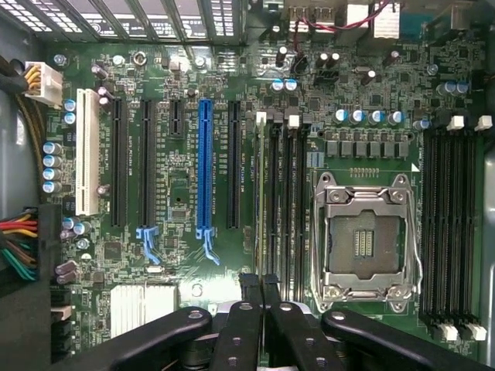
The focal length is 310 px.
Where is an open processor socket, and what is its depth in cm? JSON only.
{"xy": [364, 236], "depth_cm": 22.1}
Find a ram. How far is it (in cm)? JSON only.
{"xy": [261, 201], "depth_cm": 21.7}
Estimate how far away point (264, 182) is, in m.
0.220
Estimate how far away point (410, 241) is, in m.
0.224
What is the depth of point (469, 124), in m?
0.207
